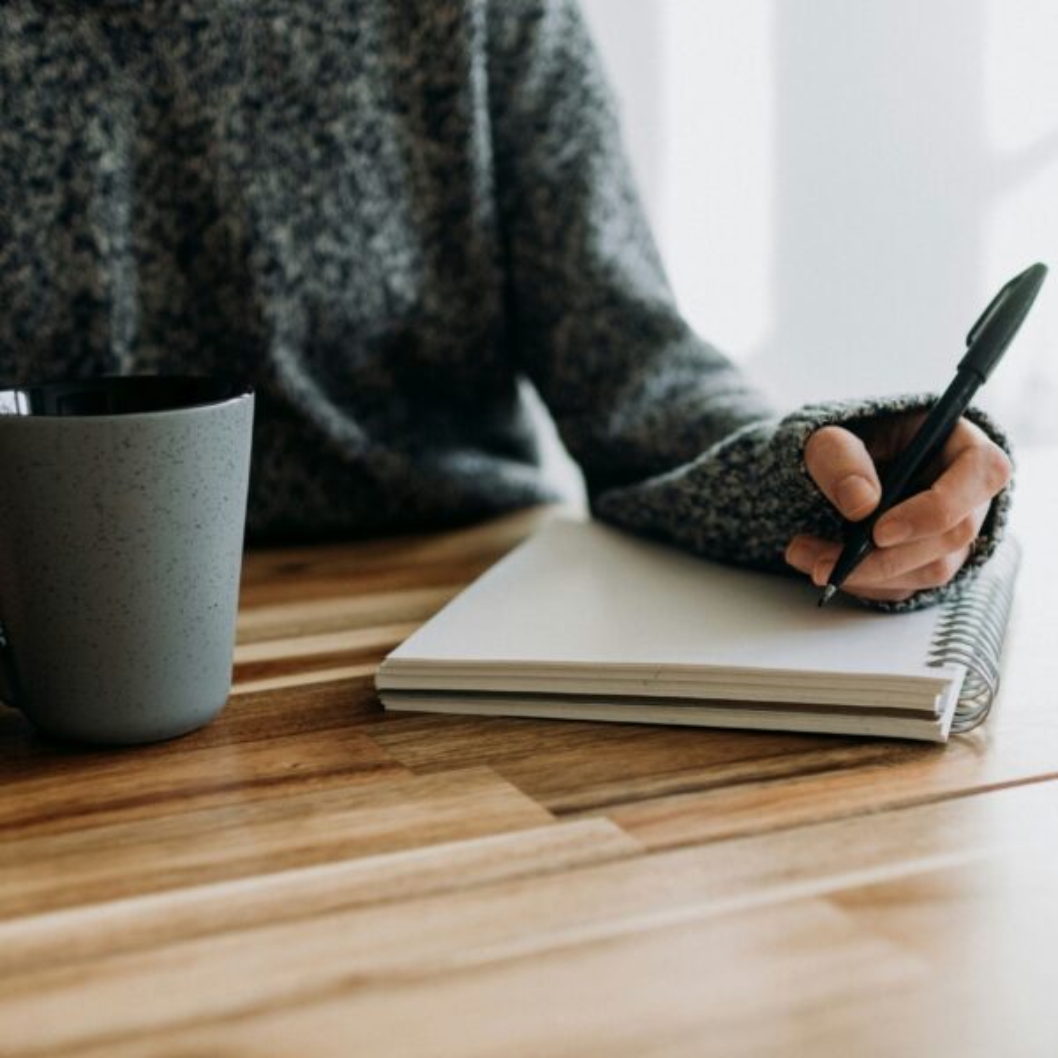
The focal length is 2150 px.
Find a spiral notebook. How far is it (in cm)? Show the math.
Location: (699, 648)
Edge pixels: (392, 653), (1000, 653)
Apparent size = 1000 − 392 = 608 px
Actual size ≈ 17.8 cm
Distance = focal length × actual size ÷ apparent size = 2150 × 17.8 ÷ 608 = 62.9 cm
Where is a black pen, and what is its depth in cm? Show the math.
Location: (940, 417)
Edge pixels: (820, 603), (1039, 265)
Apparent size = √((1039 − 820)² + (603 − 265)²) = 403 px
Actual size ≈ 12.3 cm
Distance = focal length × actual size ÷ apparent size = 2150 × 12.3 ÷ 403 = 65.6 cm
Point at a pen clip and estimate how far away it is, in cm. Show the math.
Location: (991, 309)
Edge pixels: (967, 344), (1023, 272)
Apparent size = √((1023 − 967)² + (344 − 272)²) = 91 px
Actual size ≈ 2.8 cm
Distance = focal length × actual size ÷ apparent size = 2150 × 2.8 ÷ 91 = 66.2 cm
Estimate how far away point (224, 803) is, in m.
0.574
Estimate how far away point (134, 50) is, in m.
0.826
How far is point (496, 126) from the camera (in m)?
0.896
